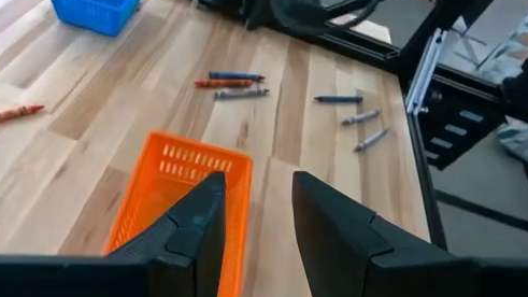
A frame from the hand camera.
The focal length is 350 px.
> Figure out whether the orange basket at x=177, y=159 lies left or right of the hand.
left
> Figure out whether the blue crayon at x=215, y=73 lies left or right of the hand.
left
> Figure out whether the orange crayon at x=25, y=110 lies left or right of the hand.
left
